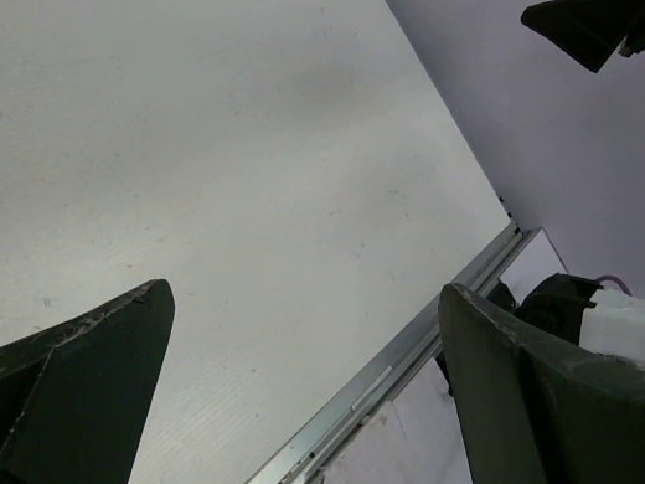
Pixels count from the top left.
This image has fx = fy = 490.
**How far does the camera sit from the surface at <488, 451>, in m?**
0.105 metres

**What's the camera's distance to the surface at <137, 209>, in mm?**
415 millimetres

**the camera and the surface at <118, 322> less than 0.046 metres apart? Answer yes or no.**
No

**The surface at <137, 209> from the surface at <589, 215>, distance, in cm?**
68.8 centimetres

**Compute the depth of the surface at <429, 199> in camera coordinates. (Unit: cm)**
67.6 centimetres

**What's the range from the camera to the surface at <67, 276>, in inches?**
14.4 inches

